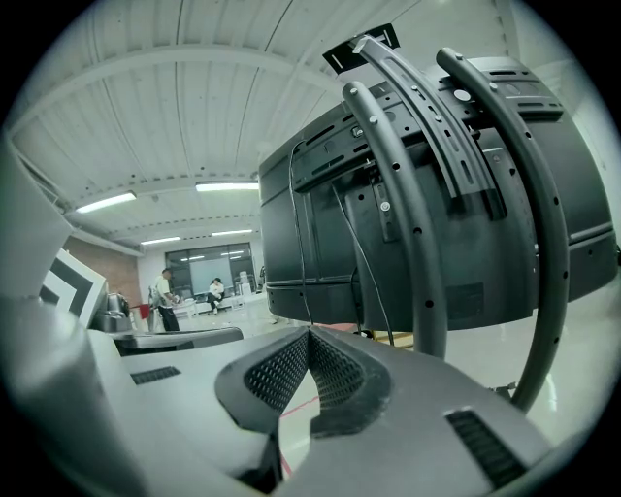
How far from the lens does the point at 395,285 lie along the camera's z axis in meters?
0.254

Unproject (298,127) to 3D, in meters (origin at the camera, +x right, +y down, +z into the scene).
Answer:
(-0.165, -1.698, 1.647)

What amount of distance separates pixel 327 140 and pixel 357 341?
36.7cm

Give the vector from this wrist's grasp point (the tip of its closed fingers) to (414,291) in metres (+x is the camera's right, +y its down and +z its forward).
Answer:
(0.146, 0.000, 0.062)

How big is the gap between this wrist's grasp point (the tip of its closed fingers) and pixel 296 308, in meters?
0.337

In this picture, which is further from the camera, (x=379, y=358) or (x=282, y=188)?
(x=282, y=188)

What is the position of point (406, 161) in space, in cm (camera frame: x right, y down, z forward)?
(12.9, -12.2, 15.9)

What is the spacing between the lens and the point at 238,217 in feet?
13.625

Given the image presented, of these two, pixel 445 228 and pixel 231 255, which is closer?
pixel 445 228

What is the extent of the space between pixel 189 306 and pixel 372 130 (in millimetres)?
4021

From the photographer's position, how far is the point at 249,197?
3256 mm

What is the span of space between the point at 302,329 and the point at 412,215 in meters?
0.179

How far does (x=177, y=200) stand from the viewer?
7.813 feet

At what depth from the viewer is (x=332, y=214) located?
37.5 cm

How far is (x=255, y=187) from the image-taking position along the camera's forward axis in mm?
2258

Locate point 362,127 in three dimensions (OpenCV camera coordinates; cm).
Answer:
(8.9, -21.4, 20.0)

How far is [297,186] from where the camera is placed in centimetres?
33.8

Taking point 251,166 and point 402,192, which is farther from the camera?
point 251,166

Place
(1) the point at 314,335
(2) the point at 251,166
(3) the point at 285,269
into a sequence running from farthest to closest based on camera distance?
(2) the point at 251,166, (3) the point at 285,269, (1) the point at 314,335

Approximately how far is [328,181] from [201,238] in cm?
530.2

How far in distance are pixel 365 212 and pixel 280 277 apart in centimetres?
35.1

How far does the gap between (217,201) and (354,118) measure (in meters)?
3.681

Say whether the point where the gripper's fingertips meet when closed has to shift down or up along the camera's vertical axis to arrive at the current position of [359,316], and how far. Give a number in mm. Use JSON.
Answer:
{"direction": "down", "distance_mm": 97}

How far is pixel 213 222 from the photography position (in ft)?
12.605

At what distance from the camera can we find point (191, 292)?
408.3cm

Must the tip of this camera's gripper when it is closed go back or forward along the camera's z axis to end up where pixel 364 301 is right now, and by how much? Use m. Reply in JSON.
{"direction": "forward", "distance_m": 0.193}

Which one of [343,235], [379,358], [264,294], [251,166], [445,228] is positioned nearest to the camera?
[379,358]
